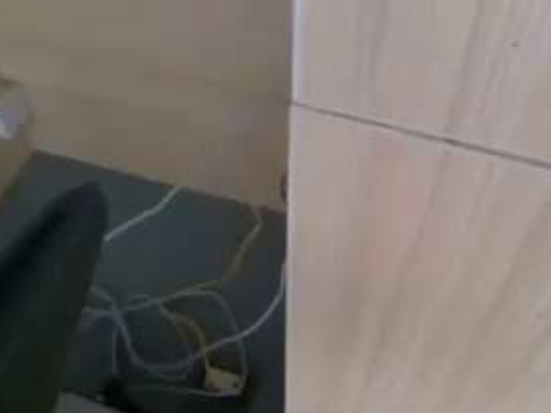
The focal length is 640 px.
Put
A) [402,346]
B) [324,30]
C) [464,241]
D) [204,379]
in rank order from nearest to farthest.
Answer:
1. [324,30]
2. [464,241]
3. [402,346]
4. [204,379]

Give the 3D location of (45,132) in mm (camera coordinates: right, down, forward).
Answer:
(-471, -150, 1345)

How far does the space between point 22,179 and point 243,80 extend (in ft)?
1.85

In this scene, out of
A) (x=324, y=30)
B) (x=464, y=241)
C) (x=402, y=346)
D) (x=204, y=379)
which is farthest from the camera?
(x=204, y=379)

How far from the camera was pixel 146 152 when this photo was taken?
1.27 m

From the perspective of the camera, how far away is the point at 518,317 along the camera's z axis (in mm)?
465

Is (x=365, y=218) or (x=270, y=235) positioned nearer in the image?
(x=365, y=218)

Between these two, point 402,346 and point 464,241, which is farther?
point 402,346

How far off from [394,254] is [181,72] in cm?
70.1

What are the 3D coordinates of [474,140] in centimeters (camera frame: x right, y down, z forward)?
(10.4, -3.4, 32.8)

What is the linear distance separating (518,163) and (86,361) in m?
0.97

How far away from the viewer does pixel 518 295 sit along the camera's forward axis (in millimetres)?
442

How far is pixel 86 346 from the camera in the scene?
45.18 inches

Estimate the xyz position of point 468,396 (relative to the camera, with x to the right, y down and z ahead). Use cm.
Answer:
(19.1, 18.9, 61.6)

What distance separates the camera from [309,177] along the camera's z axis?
0.41m

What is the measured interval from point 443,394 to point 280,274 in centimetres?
58.2

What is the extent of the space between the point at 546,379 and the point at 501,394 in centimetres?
6.3

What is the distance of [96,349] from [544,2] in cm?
104.1

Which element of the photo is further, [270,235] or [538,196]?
[270,235]

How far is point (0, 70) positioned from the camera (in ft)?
3.98

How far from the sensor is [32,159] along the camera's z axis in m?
1.34

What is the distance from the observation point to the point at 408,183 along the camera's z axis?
377 mm

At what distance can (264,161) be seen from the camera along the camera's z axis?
1.16m
